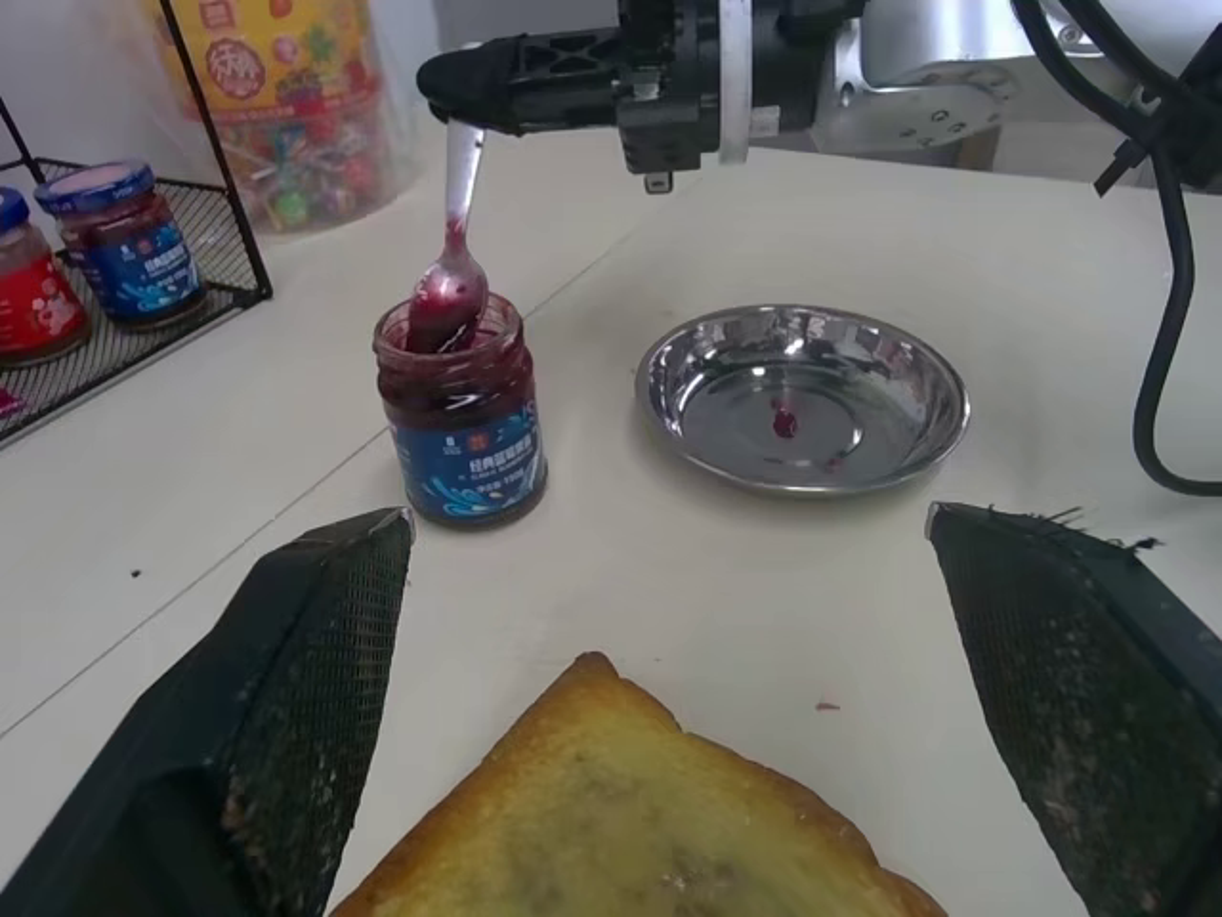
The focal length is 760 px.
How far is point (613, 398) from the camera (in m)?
0.373
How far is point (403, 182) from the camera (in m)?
0.620
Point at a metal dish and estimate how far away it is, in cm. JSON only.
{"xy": [787, 400], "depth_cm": 35.5}
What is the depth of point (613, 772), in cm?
20.2
